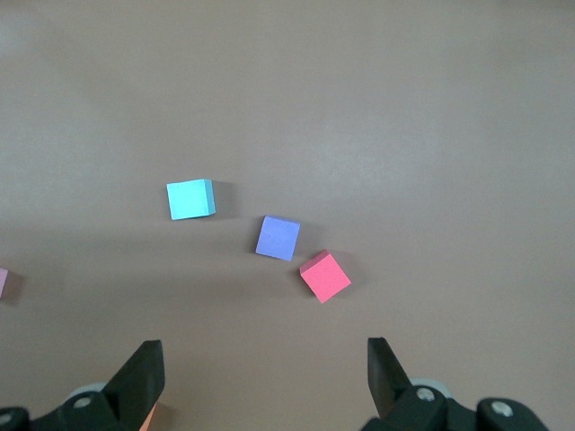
distance from camera to pixel (124,269)?
Answer:
62.4 centimeters.
depth of the red cube seen at (323,276)
Answer:
56.6 centimeters.
What depth does the camera see the light blue block seen at (190,198) at?
Answer:
55.6 centimeters.
Checking: how far is the purple block seen at (278,237) from my camera right now?
Answer:
55.8 centimeters.
Pixel (417,215) is how far from the camera?
Answer:
61.5 centimeters.
please estimate depth for pixel (271,150)
Answer:
60.9 centimeters.
Quick one: depth of pixel (97,205)?
Answer:
61.6 centimeters.
